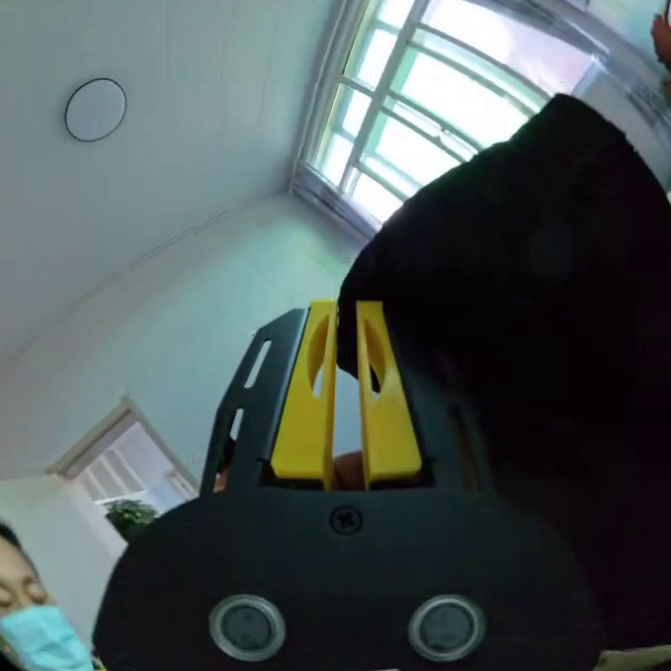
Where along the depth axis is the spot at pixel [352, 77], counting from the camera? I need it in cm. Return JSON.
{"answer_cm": 193}
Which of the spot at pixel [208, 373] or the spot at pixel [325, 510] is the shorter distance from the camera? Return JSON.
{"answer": "spot at pixel [325, 510]"}
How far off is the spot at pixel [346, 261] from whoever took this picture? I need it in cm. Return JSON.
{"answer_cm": 296}
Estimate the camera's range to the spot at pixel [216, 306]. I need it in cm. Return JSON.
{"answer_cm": 258}
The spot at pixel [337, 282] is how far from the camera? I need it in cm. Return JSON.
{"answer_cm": 278}
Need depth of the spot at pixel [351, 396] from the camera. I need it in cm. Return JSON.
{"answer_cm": 242}
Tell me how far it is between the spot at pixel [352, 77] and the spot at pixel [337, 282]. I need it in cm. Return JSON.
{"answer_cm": 207}
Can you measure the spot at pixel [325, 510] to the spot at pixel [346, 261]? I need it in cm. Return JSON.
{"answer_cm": 303}
